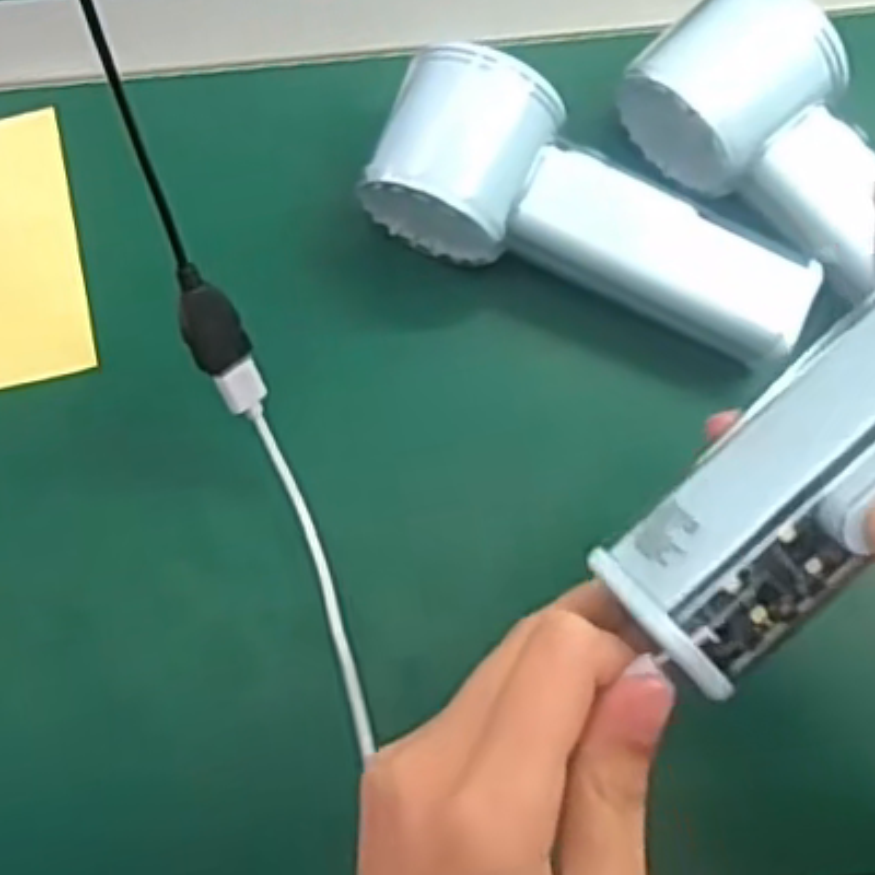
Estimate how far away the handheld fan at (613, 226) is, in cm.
41.2
